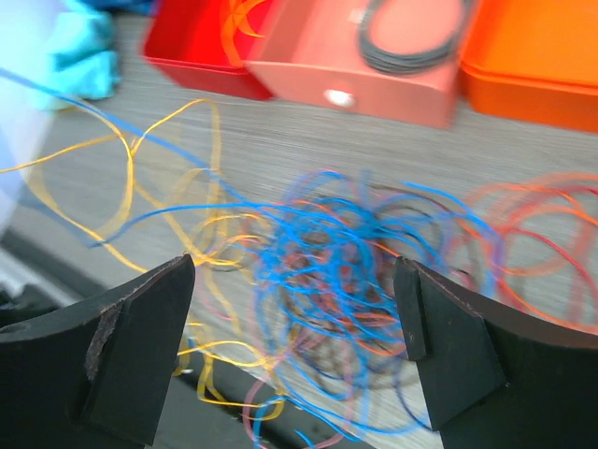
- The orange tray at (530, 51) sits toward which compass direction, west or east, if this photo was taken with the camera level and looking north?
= east
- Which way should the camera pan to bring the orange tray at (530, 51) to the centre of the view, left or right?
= right
